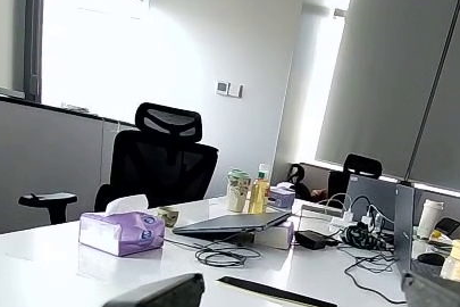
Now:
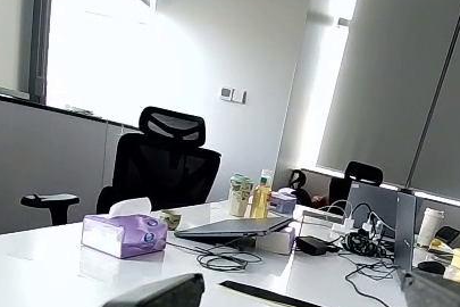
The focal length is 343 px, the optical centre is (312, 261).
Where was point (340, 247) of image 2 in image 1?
[339, 240]
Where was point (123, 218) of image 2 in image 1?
[119, 216]
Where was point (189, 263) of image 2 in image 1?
[187, 260]
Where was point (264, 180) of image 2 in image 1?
[261, 174]
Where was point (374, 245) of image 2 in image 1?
[373, 237]
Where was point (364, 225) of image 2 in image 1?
[363, 218]
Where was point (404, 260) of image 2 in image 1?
[404, 253]
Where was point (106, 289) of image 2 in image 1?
[105, 288]
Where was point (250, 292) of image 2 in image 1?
[250, 288]
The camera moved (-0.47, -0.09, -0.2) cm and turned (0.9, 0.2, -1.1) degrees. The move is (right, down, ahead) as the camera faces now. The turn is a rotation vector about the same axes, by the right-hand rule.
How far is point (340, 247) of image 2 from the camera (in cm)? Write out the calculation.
In image 1: (339, 240)
Lens distortion: small
With the camera's turn undone = (339, 240) rotated by (-0.9, -0.2, 1.1) degrees = (338, 246)
Parallax in x = 338 - 340 = -2 px, too small to triangulate
Depth by eye ~ 110.6 cm
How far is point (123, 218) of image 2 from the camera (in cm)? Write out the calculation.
In image 1: (119, 216)
Lens distortion: small
With the camera's turn undone = (119, 216) rotated by (-0.9, -0.2, 1.1) degrees = (119, 218)
Parallax in x = 119 - 123 = -4 px, too small to triangulate
Depth by eye ~ 64.2 cm
